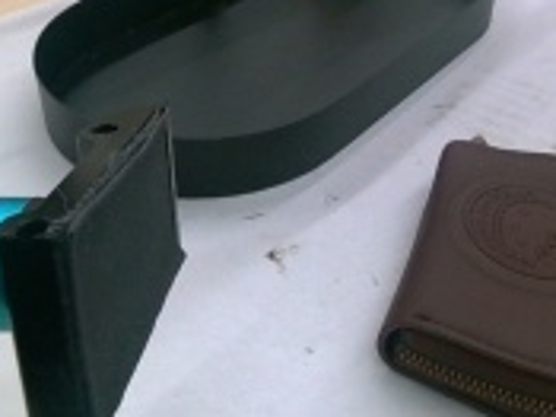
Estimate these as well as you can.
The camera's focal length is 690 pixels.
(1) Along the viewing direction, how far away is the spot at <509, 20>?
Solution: Around 0.408 meters.
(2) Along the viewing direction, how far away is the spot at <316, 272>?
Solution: Around 0.257 meters.
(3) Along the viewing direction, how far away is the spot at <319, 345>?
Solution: Around 0.233 meters.
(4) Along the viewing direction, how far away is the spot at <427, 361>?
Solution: Around 0.211 meters.
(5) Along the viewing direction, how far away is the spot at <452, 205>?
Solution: Around 0.244 meters.
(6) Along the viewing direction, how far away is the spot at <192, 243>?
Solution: Around 0.268 meters.
